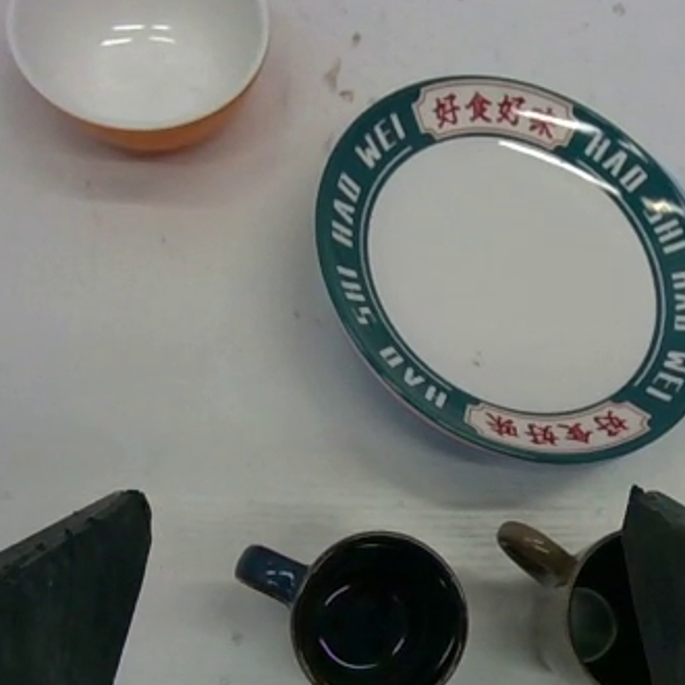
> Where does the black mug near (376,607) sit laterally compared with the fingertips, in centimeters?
left: 1.2
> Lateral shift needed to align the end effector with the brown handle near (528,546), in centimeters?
right: 4.8
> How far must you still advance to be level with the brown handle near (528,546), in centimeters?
8.7
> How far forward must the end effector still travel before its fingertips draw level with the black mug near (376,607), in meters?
0.091
